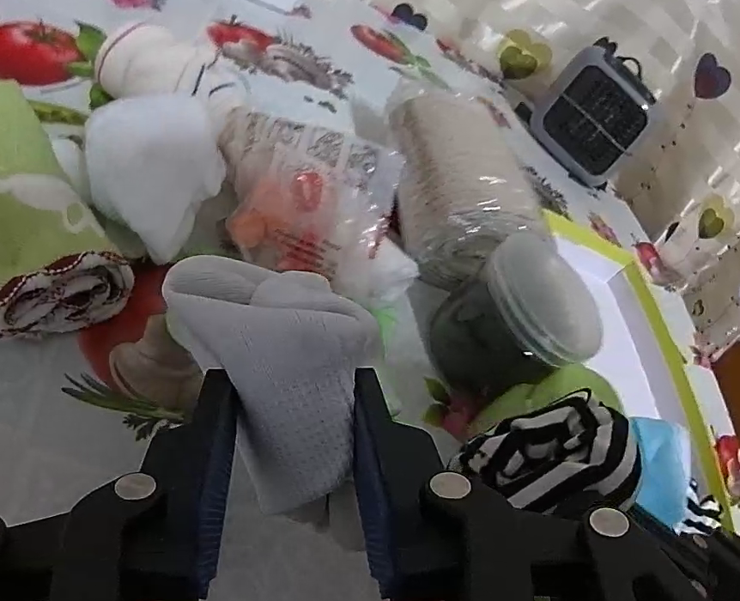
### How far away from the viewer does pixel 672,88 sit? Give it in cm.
roughly 63.1cm

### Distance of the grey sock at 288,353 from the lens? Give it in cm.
roughly 10.6cm

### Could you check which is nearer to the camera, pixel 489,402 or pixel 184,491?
pixel 184,491

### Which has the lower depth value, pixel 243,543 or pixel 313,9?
pixel 243,543

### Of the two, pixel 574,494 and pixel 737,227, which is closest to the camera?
pixel 574,494

